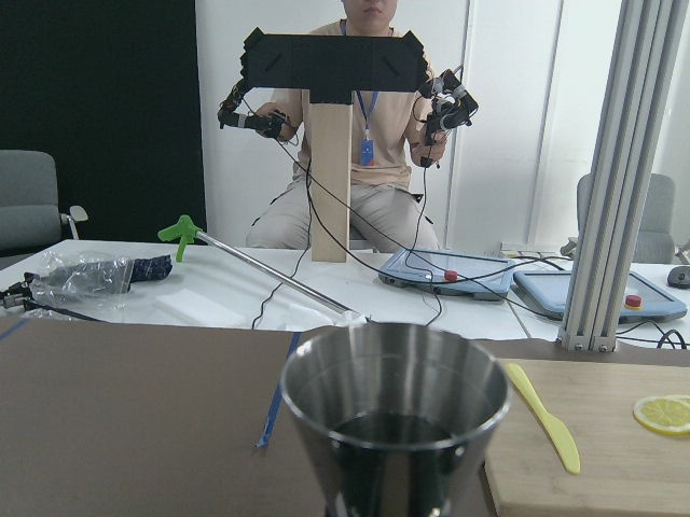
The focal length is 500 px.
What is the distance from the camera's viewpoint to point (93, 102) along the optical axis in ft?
7.60

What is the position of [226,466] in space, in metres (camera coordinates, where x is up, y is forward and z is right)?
(-0.188, 0.459, -0.109)

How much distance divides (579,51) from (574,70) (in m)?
0.09

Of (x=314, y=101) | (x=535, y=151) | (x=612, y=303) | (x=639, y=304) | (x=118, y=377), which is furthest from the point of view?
(x=535, y=151)

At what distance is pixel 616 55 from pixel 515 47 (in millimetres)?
1983

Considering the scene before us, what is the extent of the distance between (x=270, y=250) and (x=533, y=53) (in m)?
1.72

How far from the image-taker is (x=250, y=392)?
0.57 meters

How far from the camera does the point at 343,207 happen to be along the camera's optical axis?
4.151ft

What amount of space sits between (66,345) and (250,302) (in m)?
0.43

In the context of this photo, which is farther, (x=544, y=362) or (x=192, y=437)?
(x=544, y=362)

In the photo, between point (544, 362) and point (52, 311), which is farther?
point (52, 311)

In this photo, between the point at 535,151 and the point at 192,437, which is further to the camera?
the point at 535,151

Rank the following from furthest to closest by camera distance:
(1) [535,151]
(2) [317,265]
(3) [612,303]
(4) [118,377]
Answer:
(1) [535,151]
(2) [317,265]
(3) [612,303]
(4) [118,377]

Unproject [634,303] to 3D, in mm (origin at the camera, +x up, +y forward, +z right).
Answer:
(-83, 996, 575)

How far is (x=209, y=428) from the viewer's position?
1.669 feet

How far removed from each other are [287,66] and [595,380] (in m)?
0.94

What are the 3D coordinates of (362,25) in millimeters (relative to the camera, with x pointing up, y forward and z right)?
(781, 1657, 57)

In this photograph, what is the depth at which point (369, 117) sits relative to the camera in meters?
1.68

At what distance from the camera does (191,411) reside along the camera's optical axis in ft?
1.75

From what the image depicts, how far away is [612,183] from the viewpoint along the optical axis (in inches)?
23.60

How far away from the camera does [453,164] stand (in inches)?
99.39

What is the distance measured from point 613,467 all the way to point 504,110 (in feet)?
7.38

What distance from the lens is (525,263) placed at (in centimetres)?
123.7
